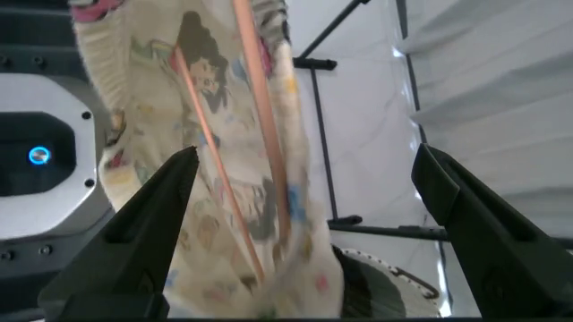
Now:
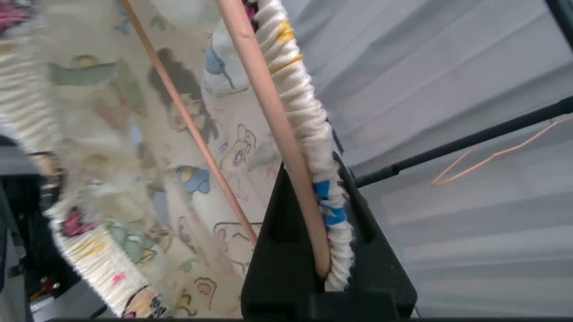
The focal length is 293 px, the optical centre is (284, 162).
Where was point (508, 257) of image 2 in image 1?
out of view
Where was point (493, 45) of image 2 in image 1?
out of view
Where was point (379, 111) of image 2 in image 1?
[492, 149]
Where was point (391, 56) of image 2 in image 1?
[532, 92]
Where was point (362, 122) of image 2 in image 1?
[466, 154]
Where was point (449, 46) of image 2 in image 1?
out of view
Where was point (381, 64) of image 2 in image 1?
[515, 98]
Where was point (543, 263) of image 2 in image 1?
out of view
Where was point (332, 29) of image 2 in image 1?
[464, 43]
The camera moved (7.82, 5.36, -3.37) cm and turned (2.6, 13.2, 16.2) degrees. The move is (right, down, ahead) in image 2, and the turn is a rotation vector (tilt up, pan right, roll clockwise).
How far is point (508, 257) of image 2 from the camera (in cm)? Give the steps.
Match in image 1: out of view, so can't triangulate
Depth ≈ 112.9 cm
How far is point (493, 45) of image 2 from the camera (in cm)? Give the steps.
Match in image 1: out of view, so can't triangulate
Depth ≈ 101.0 cm
